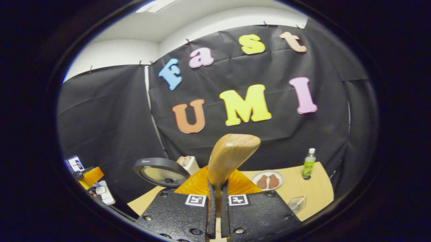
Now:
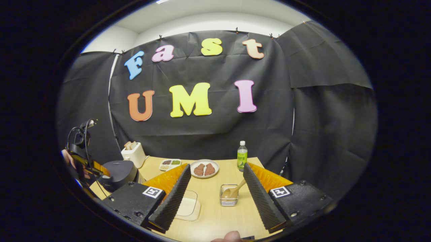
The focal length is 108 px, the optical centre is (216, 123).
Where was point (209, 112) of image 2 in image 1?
[269, 116]
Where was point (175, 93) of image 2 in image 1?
[228, 99]
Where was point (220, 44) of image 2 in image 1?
[259, 40]
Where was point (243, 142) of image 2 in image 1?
[312, 150]
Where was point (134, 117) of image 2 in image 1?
[184, 130]
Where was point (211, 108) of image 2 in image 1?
[270, 111]
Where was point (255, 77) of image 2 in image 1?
[307, 73]
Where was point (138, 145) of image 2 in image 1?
[192, 160]
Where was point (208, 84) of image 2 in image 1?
[262, 86]
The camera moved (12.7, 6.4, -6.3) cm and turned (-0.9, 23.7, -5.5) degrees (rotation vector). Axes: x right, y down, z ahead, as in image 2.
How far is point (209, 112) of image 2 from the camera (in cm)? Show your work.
Match in image 1: (269, 116)
Lens distortion: too large to triangulate
Depth ~ 87.3 cm
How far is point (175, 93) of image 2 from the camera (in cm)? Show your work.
Match in image 1: (228, 99)
Lens distortion: too large to triangulate
Depth ~ 84.1 cm
